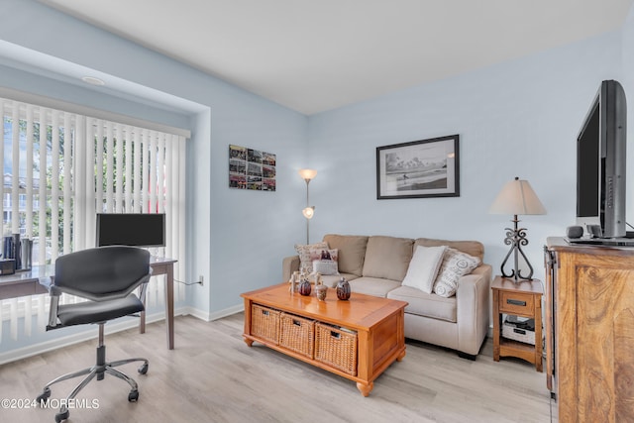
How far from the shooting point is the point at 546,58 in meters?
2.69

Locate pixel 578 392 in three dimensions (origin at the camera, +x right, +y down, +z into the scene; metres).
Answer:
(0.91, 0.63, 1.05)

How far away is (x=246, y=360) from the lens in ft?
7.70

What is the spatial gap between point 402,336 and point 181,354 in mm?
1788

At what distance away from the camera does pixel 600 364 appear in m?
1.02

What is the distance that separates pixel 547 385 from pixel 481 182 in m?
1.79

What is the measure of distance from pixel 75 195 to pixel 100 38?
1319 mm

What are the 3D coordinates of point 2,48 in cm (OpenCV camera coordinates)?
(-219, -114, 209)

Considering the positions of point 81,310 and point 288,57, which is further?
point 288,57

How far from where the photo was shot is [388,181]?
364cm

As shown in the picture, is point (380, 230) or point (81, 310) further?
point (380, 230)

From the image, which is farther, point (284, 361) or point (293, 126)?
point (293, 126)

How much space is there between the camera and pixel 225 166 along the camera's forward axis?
11.1 ft

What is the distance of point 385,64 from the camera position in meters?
2.96

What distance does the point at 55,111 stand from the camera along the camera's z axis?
2.47m

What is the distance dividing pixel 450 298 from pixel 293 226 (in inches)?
91.5

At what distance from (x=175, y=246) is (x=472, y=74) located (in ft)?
11.9

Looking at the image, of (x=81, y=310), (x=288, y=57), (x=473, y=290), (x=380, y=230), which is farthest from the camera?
(x=380, y=230)

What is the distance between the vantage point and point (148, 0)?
2047mm

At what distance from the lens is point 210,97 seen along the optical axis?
322 centimetres

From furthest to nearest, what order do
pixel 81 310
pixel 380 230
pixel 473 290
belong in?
pixel 380 230 > pixel 473 290 > pixel 81 310

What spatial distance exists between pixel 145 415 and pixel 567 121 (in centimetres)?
380

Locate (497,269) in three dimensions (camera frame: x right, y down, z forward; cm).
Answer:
(176, 57, 291)
